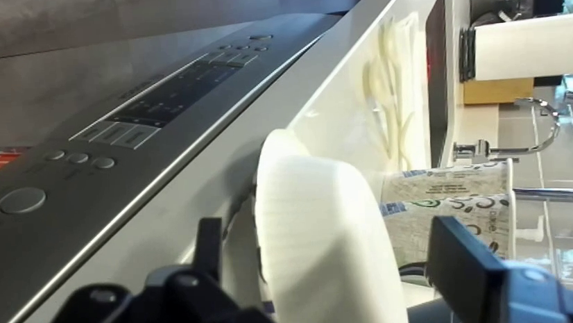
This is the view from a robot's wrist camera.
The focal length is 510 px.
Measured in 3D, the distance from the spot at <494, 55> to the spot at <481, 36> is 6.8 centimeters.
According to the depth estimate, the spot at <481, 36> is 158.0 centimeters from the camera.
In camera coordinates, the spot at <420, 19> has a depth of 75.7 centimeters.
